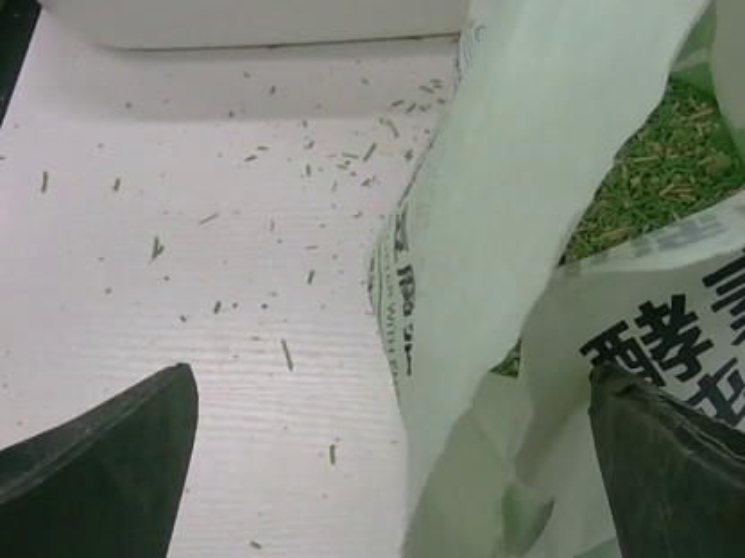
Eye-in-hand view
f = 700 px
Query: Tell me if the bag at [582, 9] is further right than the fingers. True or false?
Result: True.
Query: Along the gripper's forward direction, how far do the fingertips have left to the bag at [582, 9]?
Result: 0.030 m.
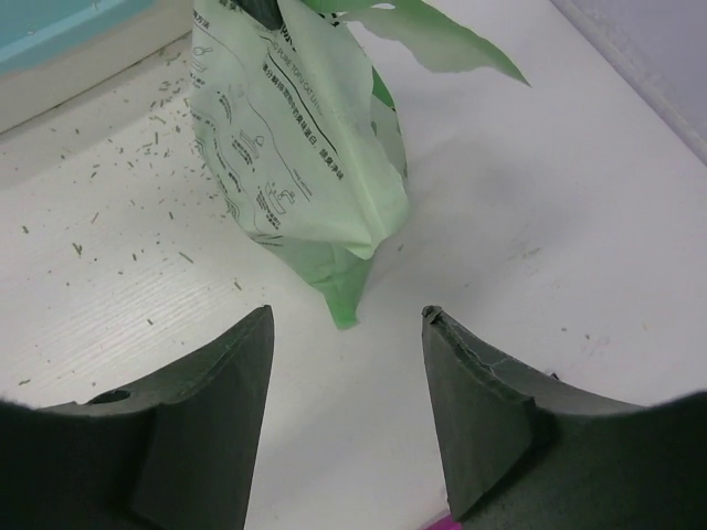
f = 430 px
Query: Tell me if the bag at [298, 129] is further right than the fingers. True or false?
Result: False.
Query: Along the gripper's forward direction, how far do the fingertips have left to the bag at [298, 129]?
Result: 0.147 m.
